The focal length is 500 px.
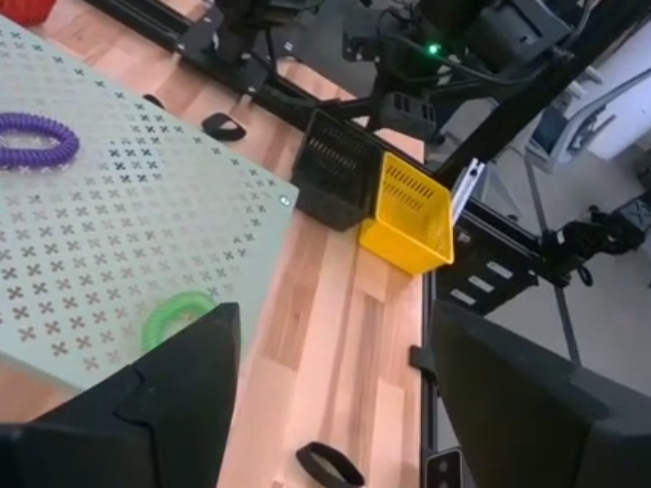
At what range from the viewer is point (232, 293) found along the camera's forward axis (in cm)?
29.8

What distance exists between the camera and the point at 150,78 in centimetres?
60.0

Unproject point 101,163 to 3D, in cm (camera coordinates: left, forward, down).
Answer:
(14.3, 30.4, -5.1)

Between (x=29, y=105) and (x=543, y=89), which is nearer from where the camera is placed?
(x=29, y=105)

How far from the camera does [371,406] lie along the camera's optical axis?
483mm

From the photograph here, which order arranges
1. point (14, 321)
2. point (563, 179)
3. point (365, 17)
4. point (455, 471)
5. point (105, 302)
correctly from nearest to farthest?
point (14, 321), point (105, 302), point (455, 471), point (365, 17), point (563, 179)

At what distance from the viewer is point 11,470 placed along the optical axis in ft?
0.112

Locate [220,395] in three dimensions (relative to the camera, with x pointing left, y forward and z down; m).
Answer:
(0.018, 0.085, 0.026)

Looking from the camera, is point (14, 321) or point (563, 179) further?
point (563, 179)

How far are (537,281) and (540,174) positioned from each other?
9.659 feet

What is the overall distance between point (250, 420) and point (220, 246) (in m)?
0.171

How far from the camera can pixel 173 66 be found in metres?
0.641

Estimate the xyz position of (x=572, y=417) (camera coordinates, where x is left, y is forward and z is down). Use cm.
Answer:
(-3.0, 6.3, 2.1)

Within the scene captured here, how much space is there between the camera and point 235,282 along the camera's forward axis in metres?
0.306

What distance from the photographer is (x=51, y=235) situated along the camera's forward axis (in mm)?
257

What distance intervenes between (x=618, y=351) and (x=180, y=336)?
3031mm

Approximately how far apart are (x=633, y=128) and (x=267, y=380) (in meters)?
4.306

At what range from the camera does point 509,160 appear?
10.978 feet

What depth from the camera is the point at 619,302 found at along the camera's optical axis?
118.54 inches

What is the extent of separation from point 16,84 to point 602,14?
0.605 meters

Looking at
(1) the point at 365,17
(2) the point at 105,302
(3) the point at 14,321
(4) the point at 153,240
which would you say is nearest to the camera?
(3) the point at 14,321

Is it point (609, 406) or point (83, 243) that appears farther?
point (83, 243)

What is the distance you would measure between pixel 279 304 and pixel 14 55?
1.010ft
